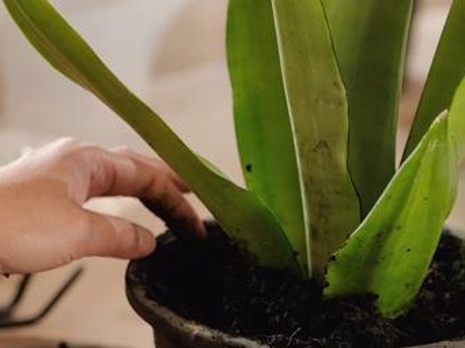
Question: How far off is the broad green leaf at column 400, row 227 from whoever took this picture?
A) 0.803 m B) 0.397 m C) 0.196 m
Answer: A

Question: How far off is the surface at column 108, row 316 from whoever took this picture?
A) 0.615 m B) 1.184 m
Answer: B

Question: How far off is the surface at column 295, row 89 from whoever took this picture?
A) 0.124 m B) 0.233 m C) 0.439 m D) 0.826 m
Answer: D

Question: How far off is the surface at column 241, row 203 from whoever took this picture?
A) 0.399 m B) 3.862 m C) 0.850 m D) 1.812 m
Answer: C

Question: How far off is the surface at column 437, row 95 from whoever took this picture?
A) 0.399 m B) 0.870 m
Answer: B

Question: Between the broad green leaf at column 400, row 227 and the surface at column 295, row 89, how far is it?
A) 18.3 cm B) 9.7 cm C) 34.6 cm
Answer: B

